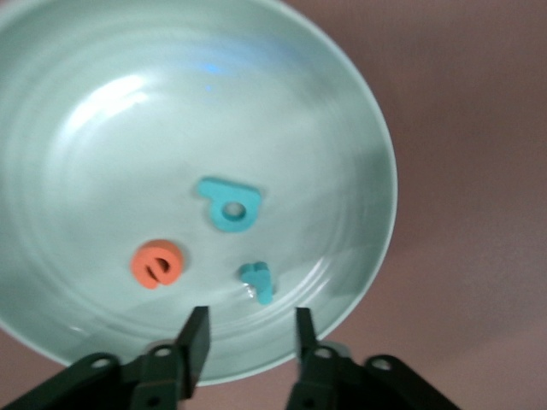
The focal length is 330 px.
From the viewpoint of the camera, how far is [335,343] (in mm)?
140

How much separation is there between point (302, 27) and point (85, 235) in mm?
140

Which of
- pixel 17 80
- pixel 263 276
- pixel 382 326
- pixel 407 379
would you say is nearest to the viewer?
pixel 407 379

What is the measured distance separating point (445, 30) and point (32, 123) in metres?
0.19

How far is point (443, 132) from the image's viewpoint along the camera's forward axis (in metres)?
0.17

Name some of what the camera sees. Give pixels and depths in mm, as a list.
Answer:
- green plate (129, 129): 148 mm

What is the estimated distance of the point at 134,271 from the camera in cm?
17.2

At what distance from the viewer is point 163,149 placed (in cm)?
15.4

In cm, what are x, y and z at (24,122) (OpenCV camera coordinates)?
(-10.5, -3.5, 13.7)

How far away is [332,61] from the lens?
0.13m

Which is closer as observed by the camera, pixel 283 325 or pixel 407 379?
pixel 407 379

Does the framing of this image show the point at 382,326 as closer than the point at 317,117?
No

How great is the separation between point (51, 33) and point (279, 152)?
0.10 meters

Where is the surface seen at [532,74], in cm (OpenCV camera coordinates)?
(13.2, -6.7, 16.8)

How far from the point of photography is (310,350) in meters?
0.12

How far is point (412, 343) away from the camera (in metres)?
0.24

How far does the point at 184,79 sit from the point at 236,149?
0.125 ft

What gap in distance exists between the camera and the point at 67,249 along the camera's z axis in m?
0.17
